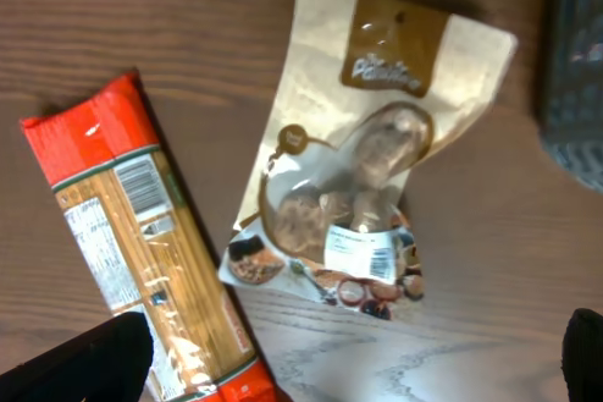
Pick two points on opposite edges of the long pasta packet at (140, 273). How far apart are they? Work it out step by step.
Actual span: about 8.3 cm
Endpoints: (102, 292), (207, 243)
Span in pixels = sqrt((207 - 102)^2 + (292 - 243)^2) = 116 px
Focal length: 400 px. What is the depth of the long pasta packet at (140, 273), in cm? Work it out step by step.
Distance from the camera = focal length * actual span / span in pixels = 400 * 8.3 / 116 = 28.6 cm
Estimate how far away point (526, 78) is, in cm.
30.4
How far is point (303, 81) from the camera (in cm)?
30.5
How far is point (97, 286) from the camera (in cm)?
32.9
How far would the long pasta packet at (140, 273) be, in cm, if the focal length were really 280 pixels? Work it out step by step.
Distance from the camera = focal length * actual span / span in pixels = 280 * 8.3 / 116 = 20.0 cm
